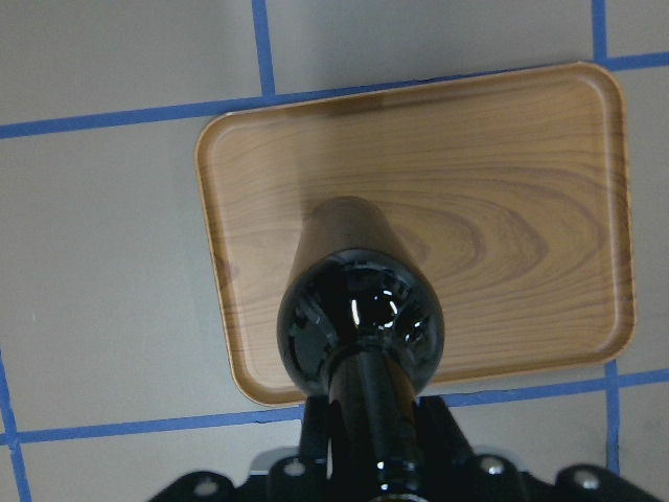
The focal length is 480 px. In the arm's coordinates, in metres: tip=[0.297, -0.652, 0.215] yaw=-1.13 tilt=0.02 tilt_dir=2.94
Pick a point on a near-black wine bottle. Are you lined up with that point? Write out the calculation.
Near-black wine bottle: pixel (361, 319)
Where the gripper would land: (357, 292)
Gap right in the picture ~ -0.003 m
Gap up in the picture ~ 0.030 m, ignoring height (the point only appears below the landing spot because of the viewpoint)
Picture right, in the arm's axes = (cos(yaw), sin(yaw)) = (cos(-1.13), sin(-1.13)) = (0.427, -0.904)
Picture up, in the arm's axes = (-sin(yaw), cos(yaw)) = (0.904, 0.427)
Move = gap right * picture right + gap up * picture up = -0.003 * (0.427, -0.904) + 0.030 * (0.904, 0.427) = (0.026, 0.016) m
Target = tip + move = (0.297, -0.652) + (0.026, 0.016) = (0.323, -0.636) m
Distance to move = sqrt(0.026**2 + 0.016**2) = 0.031 m
Lined up (within 0.02 m)? 0.031 >= 0.02, so no
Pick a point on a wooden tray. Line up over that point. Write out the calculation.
Wooden tray: pixel (523, 188)
Where the gripper would land: (357, 292)
Gap right in the picture ~ 0.124 m
Gap up in the picture ~ 0.078 m
Picture right, in the arm's axes = (cos(yaw), sin(yaw)) = (cos(-1.13), sin(-1.13)) = (0.427, -0.904)
Picture up, in the arm's axes = (-sin(yaw), cos(yaw)) = (0.904, 0.427)
Move = gap right * picture right + gap up * picture up = 0.124 * (0.427, -0.904) + 0.078 * (0.904, 0.427) = (0.123, -0.079) m
Target = tip + move = (0.297, -0.652) + (0.123, -0.079) = (0.420, -0.731) m
Distance to move = sqrt(0.123**2 + (-0.079)**2) = 0.146 m
Already lined up (within 0.02 m)? 0.146 >= 0.02, so no
